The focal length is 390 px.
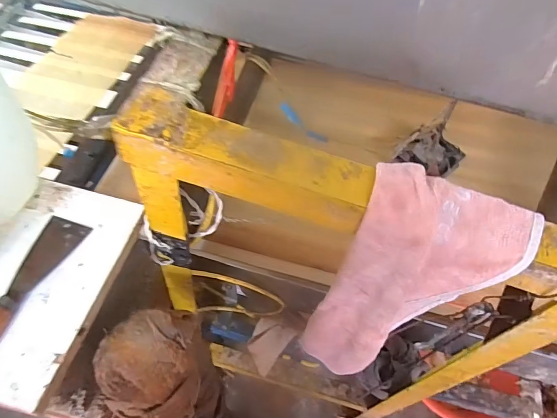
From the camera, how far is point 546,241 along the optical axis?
0.944ft

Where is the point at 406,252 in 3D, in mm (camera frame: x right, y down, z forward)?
(95, 32, 294)

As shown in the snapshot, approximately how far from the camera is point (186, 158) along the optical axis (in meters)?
0.288

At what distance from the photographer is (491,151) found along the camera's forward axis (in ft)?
3.576

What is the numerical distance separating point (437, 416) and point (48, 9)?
1.768m

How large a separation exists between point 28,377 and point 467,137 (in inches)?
46.87

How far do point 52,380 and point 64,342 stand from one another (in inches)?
1.17

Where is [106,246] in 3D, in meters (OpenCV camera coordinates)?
(-0.168, 0.036, 0.383)

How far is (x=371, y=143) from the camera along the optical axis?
40.37 inches

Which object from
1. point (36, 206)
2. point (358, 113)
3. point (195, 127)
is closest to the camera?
point (195, 127)

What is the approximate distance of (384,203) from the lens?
27.8 cm

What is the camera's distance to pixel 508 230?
0.282 meters

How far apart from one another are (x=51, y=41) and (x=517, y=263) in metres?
1.471

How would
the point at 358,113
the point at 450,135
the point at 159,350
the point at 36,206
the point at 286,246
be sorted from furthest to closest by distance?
the point at 450,135 > the point at 358,113 > the point at 286,246 > the point at 36,206 > the point at 159,350

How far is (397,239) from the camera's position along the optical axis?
286mm

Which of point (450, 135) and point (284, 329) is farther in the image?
point (450, 135)

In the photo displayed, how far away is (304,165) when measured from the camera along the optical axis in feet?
0.944

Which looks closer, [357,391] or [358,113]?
[357,391]

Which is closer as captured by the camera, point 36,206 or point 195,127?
point 195,127

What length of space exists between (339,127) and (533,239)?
787mm

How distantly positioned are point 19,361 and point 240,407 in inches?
37.94

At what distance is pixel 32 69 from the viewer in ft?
3.662

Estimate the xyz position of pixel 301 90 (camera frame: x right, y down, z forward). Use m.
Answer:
(0.059, -0.304, 1.012)
